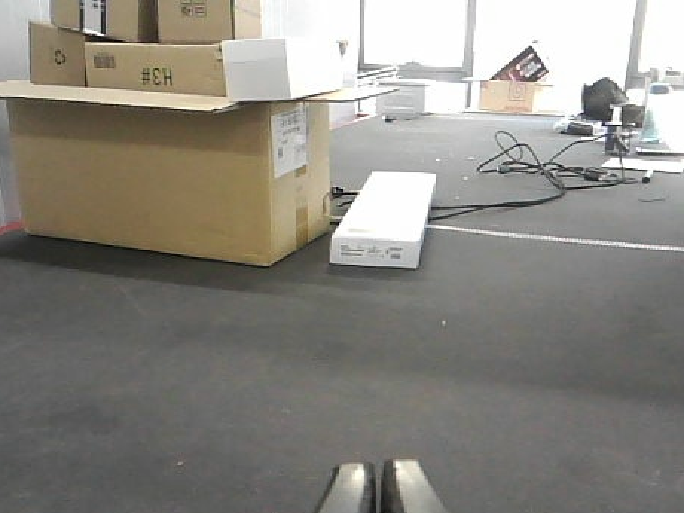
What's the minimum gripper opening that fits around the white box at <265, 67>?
Maybe 0.077 m.
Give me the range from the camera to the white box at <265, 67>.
Roughly 0.966 m from the viewpoint.
